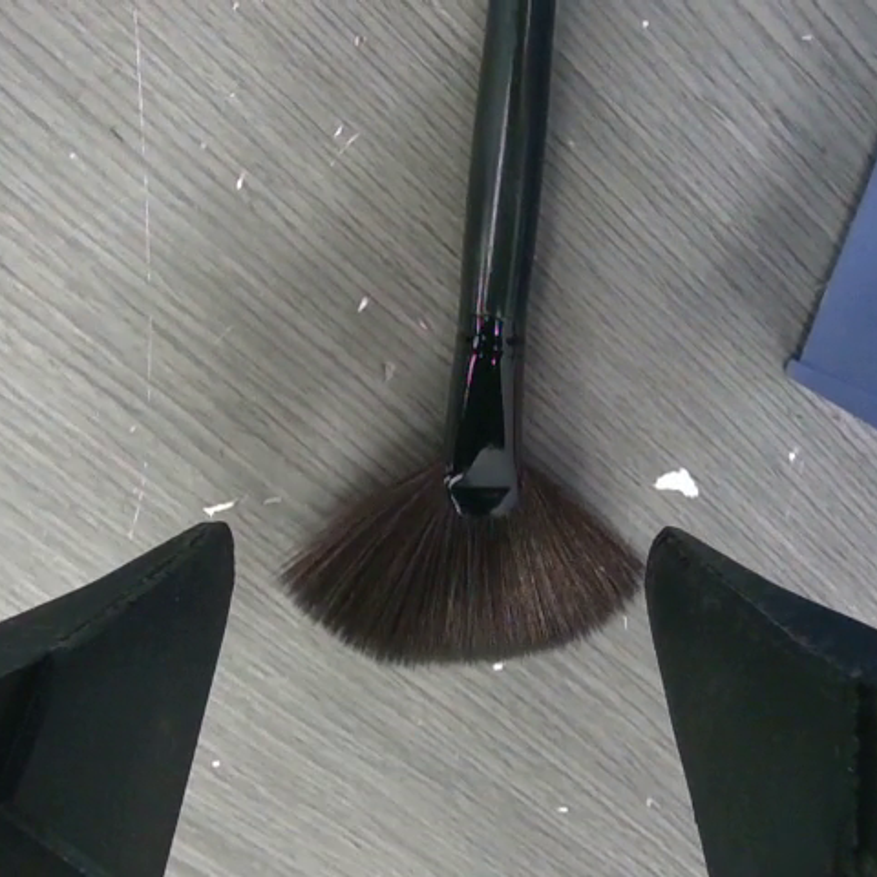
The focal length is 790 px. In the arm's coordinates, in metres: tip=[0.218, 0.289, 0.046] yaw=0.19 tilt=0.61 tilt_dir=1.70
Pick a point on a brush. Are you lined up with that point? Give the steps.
Brush: pixel (466, 567)
Going straight down, the gripper lands at: (429, 498)
Offset right in the picture: about 0.008 m
Offset up in the picture: about -0.017 m
Picture right, in the arm's axes = (cos(yaw), sin(yaw)) = (cos(0.19), sin(0.19)) = (0.982, 0.189)
Picture up, in the arm's axes = (-sin(yaw), cos(yaw)) = (-0.189, 0.982)
Move = offset right * picture right + offset up * picture up = 0.008 * (0.982, 0.189) + (-0.017) * (-0.189, 0.982) = (0.011, -0.015) m
Target = tip + move = (0.218, 0.289) + (0.011, -0.015) = (0.229, 0.274) m
Distance to move = sqrt(0.011^2 + (-0.015)^2) = 0.019 m
Lined up (within 0.02 m)? 0.019 < 0.02, so yes
